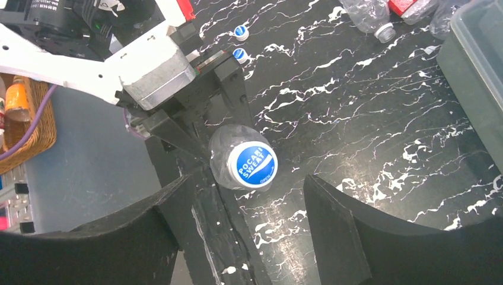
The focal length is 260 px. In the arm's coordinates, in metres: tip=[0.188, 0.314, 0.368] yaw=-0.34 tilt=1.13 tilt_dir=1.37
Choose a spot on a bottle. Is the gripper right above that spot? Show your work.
Bottle: pixel (243, 161)
Spot straight below the gripper: (252, 179)
Offset right in the picture ≈ -0.005 m
Offset up in the picture ≈ 0.010 m
Picture right, in the arm's axes = (cos(yaw), sin(yaw)) = (cos(-0.34), sin(-0.34)) = (0.943, -0.333)
Picture up, in the arm's axes = (-sin(yaw), cos(yaw)) = (0.333, 0.943)
Move = offset right × picture right + offset up × picture up = -0.005 × (0.943, -0.333) + 0.010 × (0.333, 0.943) = (-0.001, 0.011) m
Goal = tip + move = (0.188, 0.314) + (-0.001, 0.011) = (0.187, 0.325) m
Distance to move = √((-0.001)² + 0.011²) = 0.011 m
Lined up (within 0.02 m)? 0.011 < 0.02, so yes
